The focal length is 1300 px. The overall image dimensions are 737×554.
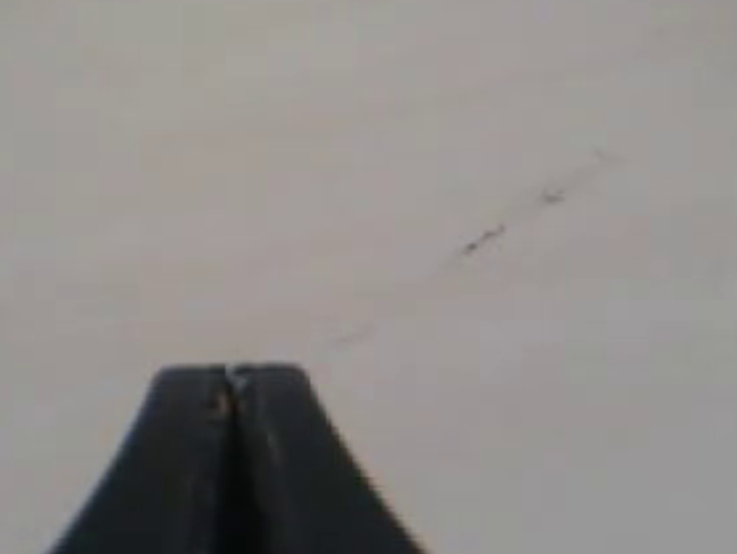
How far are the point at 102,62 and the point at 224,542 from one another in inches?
16.89

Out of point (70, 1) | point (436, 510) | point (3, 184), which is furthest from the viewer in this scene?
point (70, 1)

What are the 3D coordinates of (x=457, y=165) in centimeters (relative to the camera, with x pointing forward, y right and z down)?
(40.8, 2.7, -3.5)

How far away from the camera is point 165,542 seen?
0.087 m

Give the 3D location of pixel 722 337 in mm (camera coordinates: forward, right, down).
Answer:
(338, 86, 14)

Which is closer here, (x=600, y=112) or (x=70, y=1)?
(x=600, y=112)

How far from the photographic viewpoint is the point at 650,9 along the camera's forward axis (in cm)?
44.5

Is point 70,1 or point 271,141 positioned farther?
point 70,1

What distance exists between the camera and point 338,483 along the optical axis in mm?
95

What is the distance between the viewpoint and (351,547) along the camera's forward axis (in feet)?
0.288

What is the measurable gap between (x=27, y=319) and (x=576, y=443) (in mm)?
173

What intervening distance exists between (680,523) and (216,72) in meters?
0.248

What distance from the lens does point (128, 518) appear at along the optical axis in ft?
0.293

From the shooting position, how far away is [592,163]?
395 millimetres

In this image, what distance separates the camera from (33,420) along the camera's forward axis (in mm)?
369

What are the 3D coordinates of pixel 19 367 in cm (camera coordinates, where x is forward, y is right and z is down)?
(38.5, -10.3, 2.7)

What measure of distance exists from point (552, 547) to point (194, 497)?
0.225 metres

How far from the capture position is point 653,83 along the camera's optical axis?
0.416 metres

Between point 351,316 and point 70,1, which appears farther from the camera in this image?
point 70,1

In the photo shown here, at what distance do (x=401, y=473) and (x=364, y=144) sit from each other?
13.3 centimetres

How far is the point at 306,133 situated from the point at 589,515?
0.177m

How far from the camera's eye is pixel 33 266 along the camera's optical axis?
1.371 ft

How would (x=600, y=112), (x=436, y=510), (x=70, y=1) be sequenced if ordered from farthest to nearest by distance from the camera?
(x=70, y=1), (x=600, y=112), (x=436, y=510)
